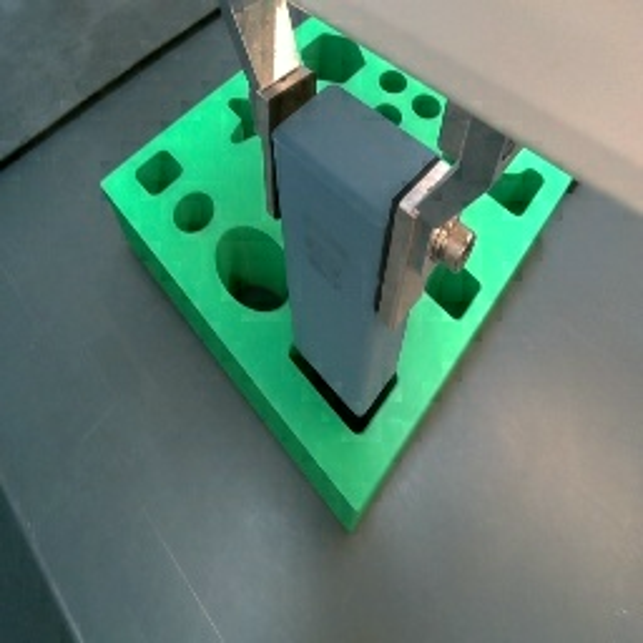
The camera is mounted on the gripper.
estimated depth of point (61, 566) = 22 cm
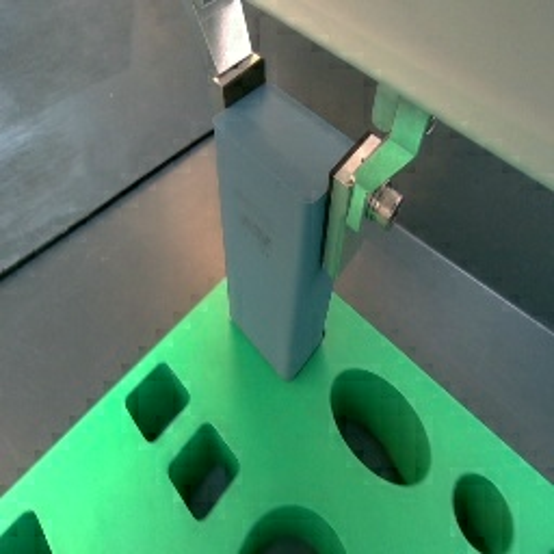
estimated depth of point (433, 345) = 26 cm
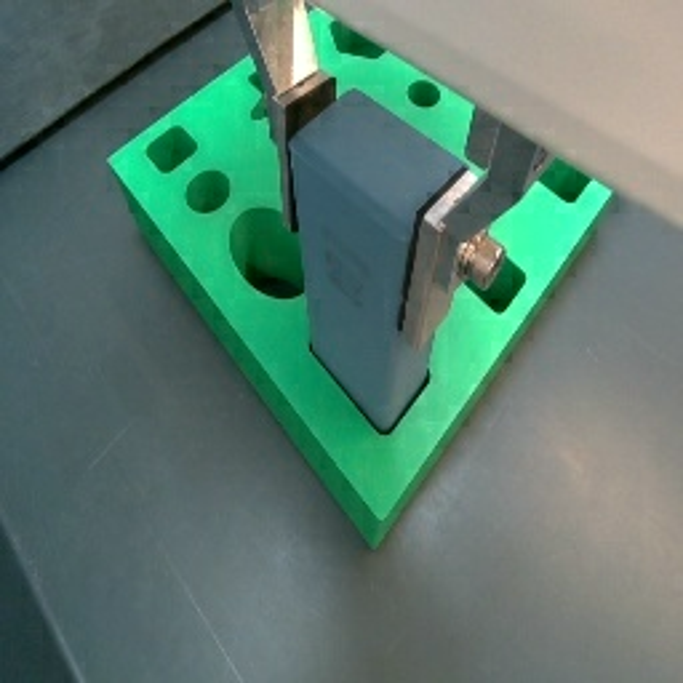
estimated depth of point (236, 350) = 23 cm
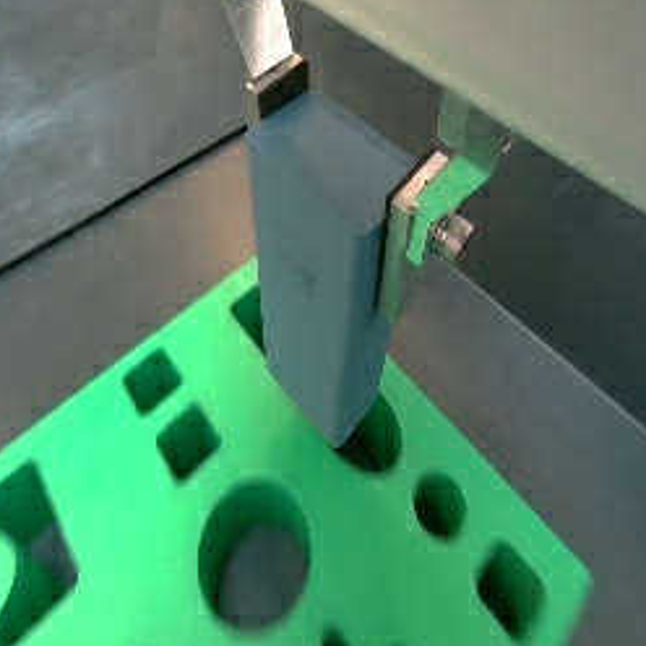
estimated depth of point (196, 16) = 43 cm
